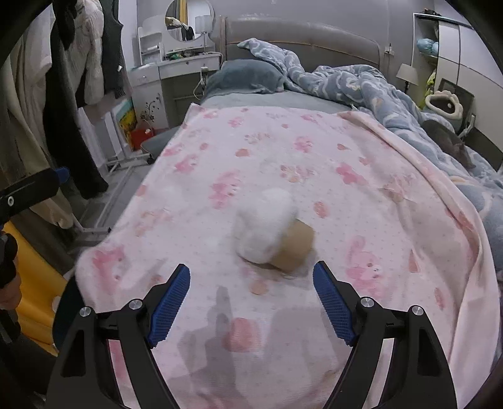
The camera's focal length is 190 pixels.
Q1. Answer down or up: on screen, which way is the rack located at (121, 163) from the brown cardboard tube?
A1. up

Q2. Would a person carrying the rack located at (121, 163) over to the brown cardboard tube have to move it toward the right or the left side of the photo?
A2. right

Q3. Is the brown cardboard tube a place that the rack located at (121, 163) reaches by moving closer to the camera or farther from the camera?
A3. closer

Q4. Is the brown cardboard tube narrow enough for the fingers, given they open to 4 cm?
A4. yes

